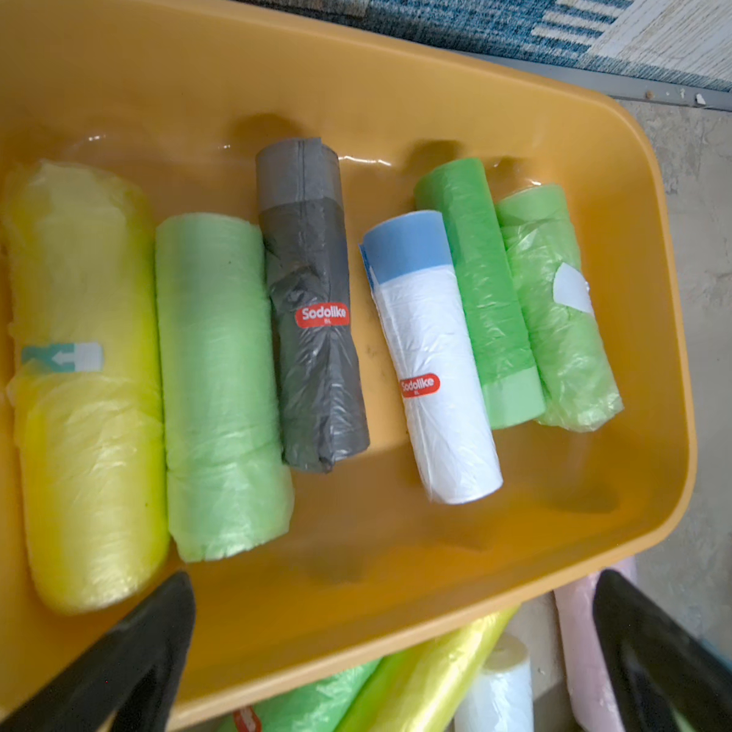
<question>I'd like to know which is nearer the camera: the pink roll at (x=588, y=679) or the yellow roll at (x=75, y=217).</question>
<answer>Looks like the yellow roll.</answer>
<question>Measure longest side of the grey roll at (x=299, y=181). Answer in inches.</question>
<answer>Roughly 5.6 inches.</answer>
<question>Could you tell me whether the grey roll at (x=299, y=181) would fit into a gap 2.1 inches wide? (yes/no)</question>
<answer>yes</answer>
<question>What's the physical length of the yellow roll at (x=75, y=217)? Answer in inches.</question>
<answer>Roughly 6.1 inches.</answer>
